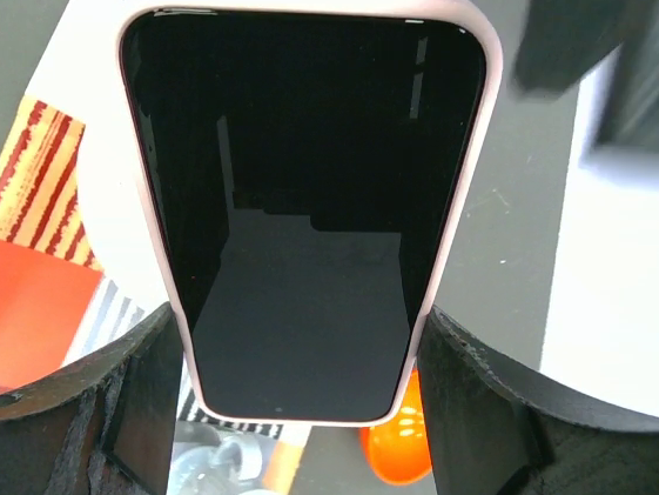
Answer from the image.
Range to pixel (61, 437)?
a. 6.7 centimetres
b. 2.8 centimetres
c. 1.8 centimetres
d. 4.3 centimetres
a. 6.7 centimetres
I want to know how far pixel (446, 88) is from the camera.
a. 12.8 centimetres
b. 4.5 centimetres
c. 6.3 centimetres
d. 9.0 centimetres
d. 9.0 centimetres
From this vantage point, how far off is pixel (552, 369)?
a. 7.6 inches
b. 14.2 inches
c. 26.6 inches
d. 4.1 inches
c. 26.6 inches
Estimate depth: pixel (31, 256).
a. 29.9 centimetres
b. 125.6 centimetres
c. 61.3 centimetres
a. 29.9 centimetres
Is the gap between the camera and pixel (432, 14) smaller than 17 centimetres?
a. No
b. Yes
b. Yes
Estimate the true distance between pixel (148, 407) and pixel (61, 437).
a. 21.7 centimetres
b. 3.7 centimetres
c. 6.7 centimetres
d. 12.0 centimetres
b. 3.7 centimetres
